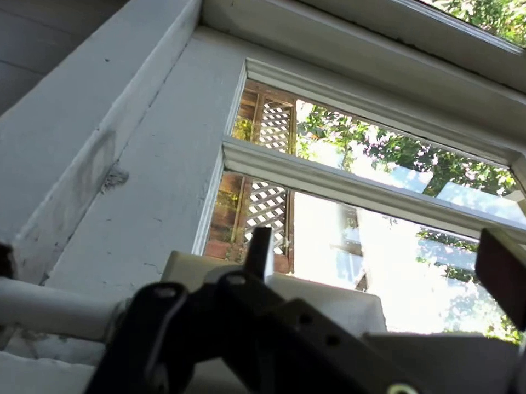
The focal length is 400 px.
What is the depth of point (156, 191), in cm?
27.9
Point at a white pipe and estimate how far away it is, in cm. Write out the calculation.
Position in the image: (39, 308)
Endpoints: (27, 328), (35, 285)
Apparent size = sqrt((35 - 27)^2 + (328 - 285)^2) = 44 px
Real size: about 1.7 cm
Depth = focal length * real size / apparent size = 400 * 1.7 / 44 = 15.5 cm
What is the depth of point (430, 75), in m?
0.547
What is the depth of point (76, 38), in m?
0.387
